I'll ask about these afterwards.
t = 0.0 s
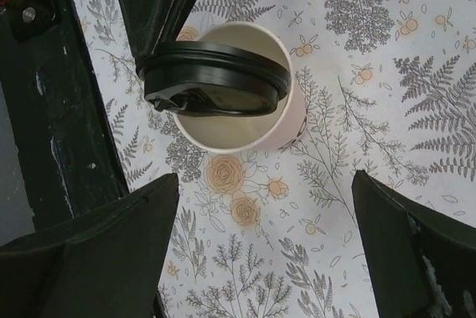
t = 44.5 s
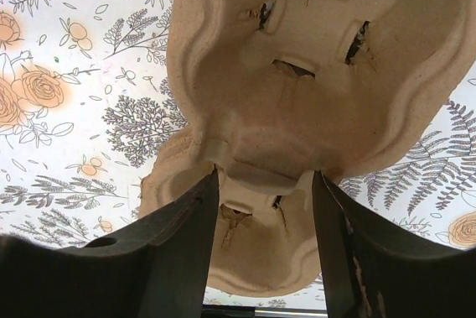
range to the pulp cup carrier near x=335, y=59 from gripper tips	2.6 in
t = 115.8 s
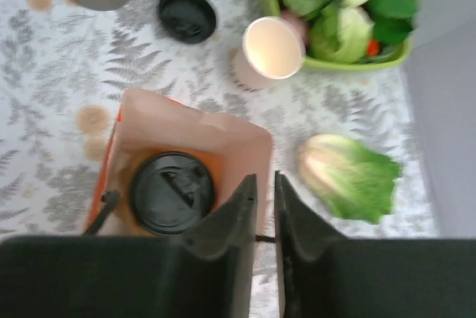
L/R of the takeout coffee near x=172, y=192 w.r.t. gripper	left
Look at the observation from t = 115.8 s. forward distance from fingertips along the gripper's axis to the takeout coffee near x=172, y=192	3.7 in
